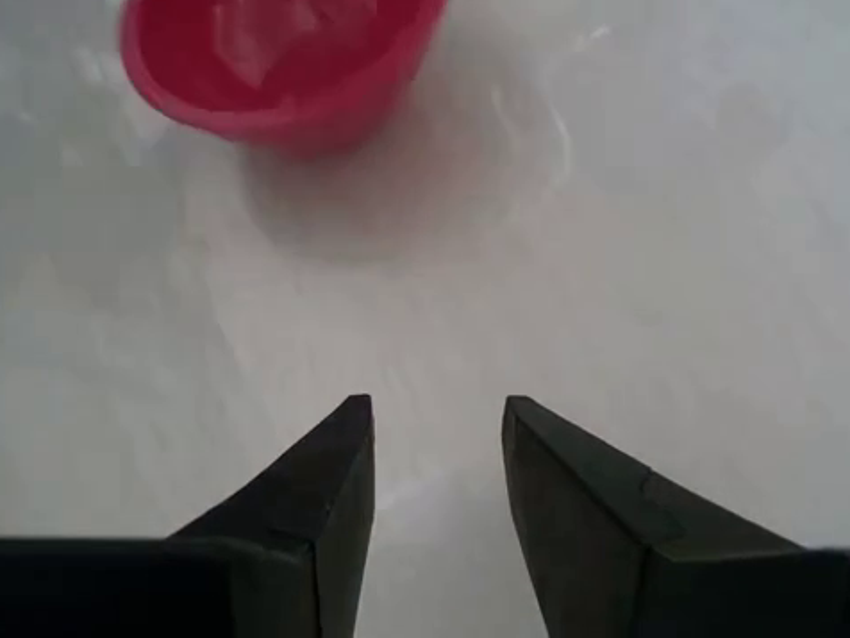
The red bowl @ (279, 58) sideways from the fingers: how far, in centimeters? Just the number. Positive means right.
-5.2
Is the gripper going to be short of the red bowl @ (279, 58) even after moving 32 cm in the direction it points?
no
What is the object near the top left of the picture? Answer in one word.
Bowl
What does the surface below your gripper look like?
It is a pale, whitish-grey surface with some shiny patches.
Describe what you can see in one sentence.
My two dark gripper fingers are open above a pale surface, with a pinkish-red bowl partly in view at the top left.
